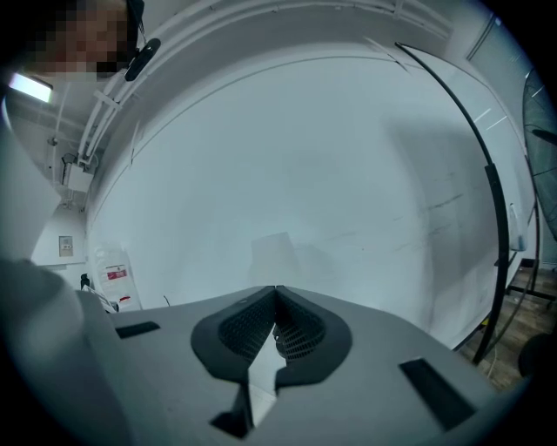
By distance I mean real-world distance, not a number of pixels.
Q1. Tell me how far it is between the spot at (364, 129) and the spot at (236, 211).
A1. about 26.3in

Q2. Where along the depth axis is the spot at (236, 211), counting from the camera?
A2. about 21.0in

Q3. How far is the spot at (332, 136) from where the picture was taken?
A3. about 18.7in

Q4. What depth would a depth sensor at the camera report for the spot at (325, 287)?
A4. about 17.2in

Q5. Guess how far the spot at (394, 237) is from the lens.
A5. about 15.7in

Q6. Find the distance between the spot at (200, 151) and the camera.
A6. about 24.1in

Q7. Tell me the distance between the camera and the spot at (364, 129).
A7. about 17.7in

